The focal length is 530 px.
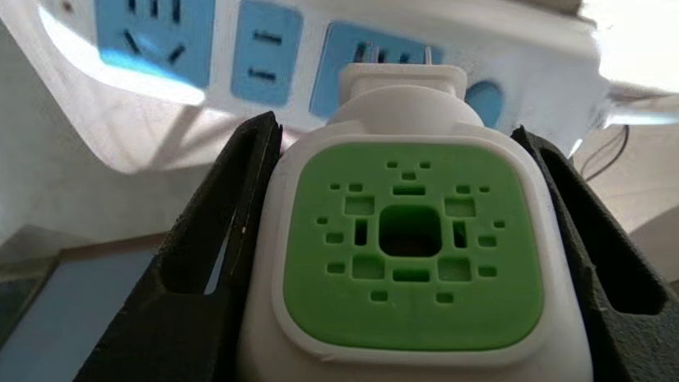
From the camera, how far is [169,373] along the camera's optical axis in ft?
0.226

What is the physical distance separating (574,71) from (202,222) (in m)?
0.125

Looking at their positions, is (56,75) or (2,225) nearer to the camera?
(56,75)

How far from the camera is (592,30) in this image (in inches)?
6.56

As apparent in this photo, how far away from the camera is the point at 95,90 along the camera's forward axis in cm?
22.2

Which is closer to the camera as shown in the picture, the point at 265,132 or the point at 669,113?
the point at 265,132

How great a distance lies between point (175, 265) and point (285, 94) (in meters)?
0.097

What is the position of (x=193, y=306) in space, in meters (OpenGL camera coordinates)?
(-0.021, -0.016, -0.077)

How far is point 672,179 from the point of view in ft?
3.646

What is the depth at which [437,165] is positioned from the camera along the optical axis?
0.286 feet

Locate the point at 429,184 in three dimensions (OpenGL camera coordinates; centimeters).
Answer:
(1.4, 0.1, -8.5)

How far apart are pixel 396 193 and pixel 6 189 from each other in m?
1.637

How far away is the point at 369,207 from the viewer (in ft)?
0.276

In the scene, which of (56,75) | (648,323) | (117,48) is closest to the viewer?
(648,323)

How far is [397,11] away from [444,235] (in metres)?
0.095

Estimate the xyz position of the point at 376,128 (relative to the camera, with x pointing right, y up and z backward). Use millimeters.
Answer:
(7, 12, -101)

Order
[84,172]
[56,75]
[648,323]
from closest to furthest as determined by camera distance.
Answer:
[648,323] < [56,75] < [84,172]

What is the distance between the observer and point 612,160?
3.638ft

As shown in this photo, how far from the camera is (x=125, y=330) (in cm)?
7.4

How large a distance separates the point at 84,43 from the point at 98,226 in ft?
4.786

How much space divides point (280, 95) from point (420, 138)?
0.092m

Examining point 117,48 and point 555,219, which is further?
point 117,48

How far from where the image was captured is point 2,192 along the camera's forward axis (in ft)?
4.769
